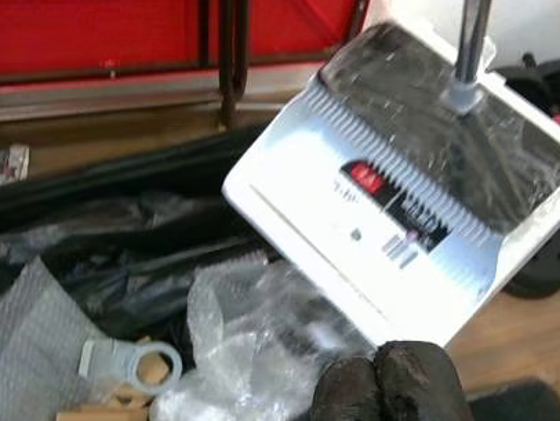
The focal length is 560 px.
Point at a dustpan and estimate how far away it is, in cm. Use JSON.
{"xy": [406, 180], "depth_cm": 49.0}
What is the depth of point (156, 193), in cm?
63.6
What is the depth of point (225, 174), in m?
0.678
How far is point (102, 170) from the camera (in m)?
0.613
